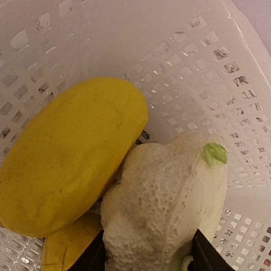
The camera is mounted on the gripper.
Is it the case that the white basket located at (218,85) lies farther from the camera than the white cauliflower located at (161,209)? Yep
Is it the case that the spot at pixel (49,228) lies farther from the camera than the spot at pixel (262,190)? Nope
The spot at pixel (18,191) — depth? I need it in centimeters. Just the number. 7.9
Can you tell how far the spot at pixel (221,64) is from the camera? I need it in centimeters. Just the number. 9.2
